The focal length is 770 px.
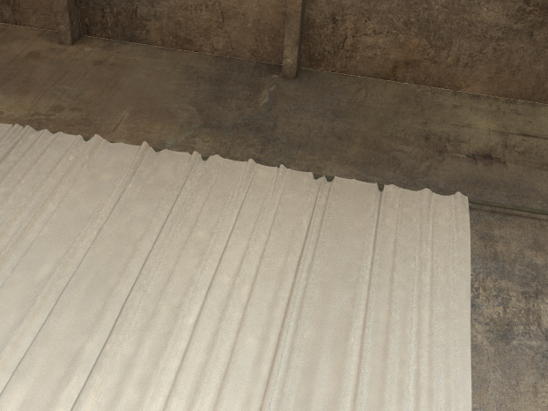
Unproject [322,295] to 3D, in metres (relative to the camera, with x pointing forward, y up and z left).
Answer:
(7.00, -0.82, -0.44)

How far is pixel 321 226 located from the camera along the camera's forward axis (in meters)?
7.86

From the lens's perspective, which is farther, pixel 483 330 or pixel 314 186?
pixel 314 186

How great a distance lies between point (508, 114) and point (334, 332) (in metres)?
5.20

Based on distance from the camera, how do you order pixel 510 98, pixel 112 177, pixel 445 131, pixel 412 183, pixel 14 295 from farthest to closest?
1. pixel 510 98
2. pixel 445 131
3. pixel 412 183
4. pixel 112 177
5. pixel 14 295

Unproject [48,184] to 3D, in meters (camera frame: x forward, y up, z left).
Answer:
(8.17, 0.21, 2.34)

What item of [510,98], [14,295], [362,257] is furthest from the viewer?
[510,98]

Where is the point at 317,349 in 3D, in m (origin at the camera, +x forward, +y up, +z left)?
(6.42, -1.21, -0.37)

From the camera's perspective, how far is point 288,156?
30.2 feet

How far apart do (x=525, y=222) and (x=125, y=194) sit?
4307mm

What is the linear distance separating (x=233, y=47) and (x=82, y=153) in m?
3.35

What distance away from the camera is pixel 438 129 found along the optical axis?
32.8ft

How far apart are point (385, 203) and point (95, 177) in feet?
10.1

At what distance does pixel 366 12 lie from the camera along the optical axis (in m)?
10.5

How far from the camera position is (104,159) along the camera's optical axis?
860 cm

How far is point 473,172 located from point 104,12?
18.6 ft

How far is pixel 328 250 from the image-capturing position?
7.55m

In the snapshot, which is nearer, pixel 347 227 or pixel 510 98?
pixel 347 227

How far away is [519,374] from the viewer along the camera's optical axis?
258 inches

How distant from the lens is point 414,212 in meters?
8.17

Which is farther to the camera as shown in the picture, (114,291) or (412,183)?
(412,183)

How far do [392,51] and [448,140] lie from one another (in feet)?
5.64

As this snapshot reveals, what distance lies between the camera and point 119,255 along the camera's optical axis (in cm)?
729
